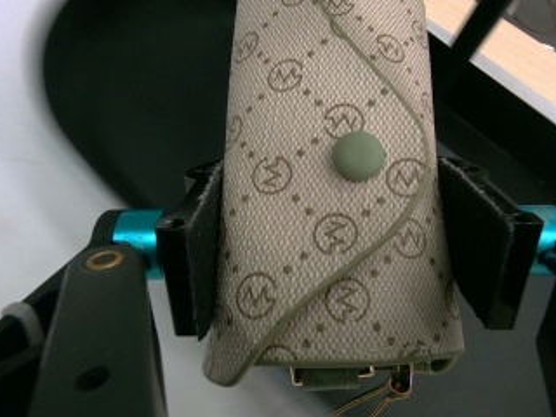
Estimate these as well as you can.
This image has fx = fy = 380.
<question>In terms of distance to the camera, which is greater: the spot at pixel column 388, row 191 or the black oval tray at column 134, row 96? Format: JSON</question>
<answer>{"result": "black oval tray at column 134, row 96"}</answer>
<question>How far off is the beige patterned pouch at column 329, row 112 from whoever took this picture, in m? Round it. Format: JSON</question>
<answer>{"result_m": 0.09}</answer>
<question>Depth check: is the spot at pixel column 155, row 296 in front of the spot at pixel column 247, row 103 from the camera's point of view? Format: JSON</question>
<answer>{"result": false}</answer>
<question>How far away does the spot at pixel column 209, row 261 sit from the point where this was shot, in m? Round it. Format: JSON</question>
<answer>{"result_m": 0.09}</answer>
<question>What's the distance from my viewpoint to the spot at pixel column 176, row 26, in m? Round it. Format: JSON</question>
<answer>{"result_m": 0.21}</answer>
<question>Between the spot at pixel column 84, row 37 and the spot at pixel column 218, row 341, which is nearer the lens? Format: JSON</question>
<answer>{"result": "spot at pixel column 218, row 341"}</answer>
